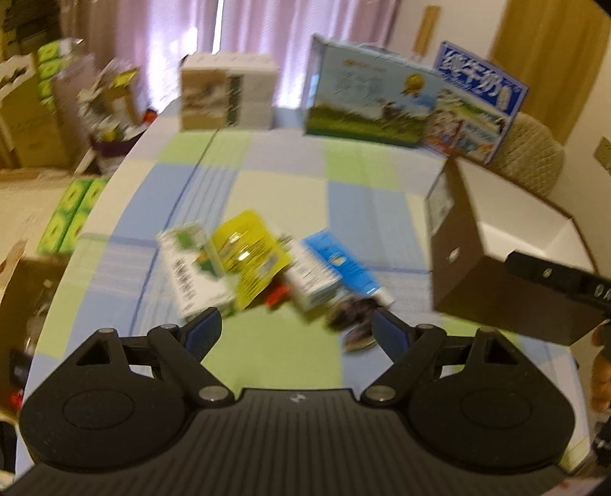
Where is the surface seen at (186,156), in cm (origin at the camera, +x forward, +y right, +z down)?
(45.3, -19.3, -15.1)

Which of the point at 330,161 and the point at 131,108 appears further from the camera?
the point at 131,108

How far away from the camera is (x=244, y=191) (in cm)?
42.2

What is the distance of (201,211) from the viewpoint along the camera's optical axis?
1.245 feet

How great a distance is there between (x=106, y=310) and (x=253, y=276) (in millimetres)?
175

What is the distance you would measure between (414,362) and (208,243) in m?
0.276

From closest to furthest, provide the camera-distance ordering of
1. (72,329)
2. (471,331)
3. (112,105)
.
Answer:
(72,329) < (471,331) < (112,105)

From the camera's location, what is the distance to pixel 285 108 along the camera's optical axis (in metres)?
0.638

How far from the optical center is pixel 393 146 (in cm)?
61.2

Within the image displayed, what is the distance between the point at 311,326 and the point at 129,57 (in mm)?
1640

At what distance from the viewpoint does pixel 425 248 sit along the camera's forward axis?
413 mm

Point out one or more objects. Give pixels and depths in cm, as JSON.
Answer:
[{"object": "yellow blister pack", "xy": [250, 253], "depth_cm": 30.9}, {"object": "checked cloth", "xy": [282, 179], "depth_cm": 45.5}, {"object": "brown storage box", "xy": [485, 267], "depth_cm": 26.0}, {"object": "beige box", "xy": [225, 91], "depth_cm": 46.0}, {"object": "dark packet", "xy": [355, 318], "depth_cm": 28.4}]

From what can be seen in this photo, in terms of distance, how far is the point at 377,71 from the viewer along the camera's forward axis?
18.20 inches

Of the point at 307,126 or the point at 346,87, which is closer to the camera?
the point at 346,87

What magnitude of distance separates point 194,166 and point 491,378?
473mm

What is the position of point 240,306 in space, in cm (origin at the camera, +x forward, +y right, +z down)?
(30.0, -6.2, 6.8)

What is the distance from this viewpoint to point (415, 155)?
24.08 inches

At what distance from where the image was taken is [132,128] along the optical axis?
861mm
